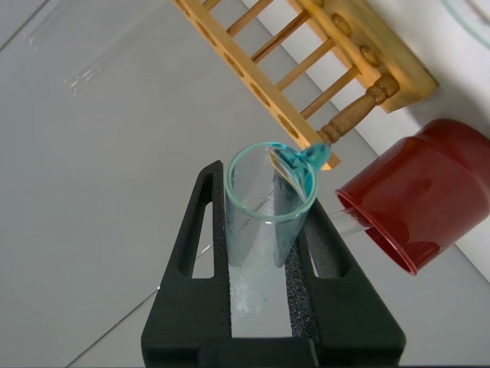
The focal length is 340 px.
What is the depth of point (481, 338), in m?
0.441
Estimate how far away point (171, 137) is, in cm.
46.1
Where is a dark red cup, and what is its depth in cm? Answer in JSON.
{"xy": [425, 193], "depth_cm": 21.7}
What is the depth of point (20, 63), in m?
0.475
